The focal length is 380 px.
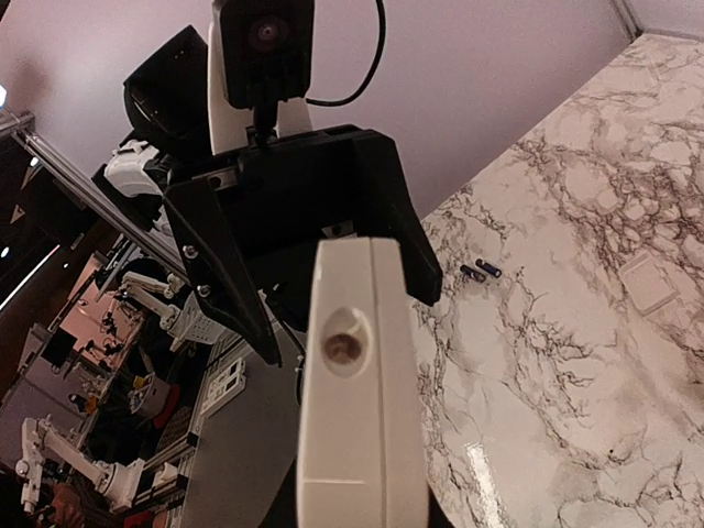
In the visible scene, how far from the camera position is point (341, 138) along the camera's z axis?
0.556 feet

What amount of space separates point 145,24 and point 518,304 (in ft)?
2.308

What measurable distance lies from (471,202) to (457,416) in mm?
337

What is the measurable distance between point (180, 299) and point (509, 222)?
114.8 centimetres

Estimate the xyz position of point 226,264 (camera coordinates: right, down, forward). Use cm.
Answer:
(-4.0, 0.1, 12.4)

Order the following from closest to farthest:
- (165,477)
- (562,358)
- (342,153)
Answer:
1. (342,153)
2. (562,358)
3. (165,477)

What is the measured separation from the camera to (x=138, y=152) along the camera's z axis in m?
0.344

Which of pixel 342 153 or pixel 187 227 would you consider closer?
pixel 187 227

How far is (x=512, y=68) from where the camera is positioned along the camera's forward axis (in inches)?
22.18

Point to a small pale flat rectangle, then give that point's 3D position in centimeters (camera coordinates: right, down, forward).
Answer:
(648,288), at (27.1, 2.4, 26.0)

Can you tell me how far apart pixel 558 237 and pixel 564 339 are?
0.438 ft

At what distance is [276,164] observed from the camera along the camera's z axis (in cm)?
16.2

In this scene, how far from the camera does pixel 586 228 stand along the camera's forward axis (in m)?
0.357

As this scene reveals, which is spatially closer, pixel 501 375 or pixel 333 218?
pixel 333 218

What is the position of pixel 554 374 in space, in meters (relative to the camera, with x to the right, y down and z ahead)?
(0.188, 0.101, 0.291)

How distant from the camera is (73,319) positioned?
10.160ft

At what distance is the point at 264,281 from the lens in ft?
0.609

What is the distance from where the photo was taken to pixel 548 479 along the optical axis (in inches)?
9.21
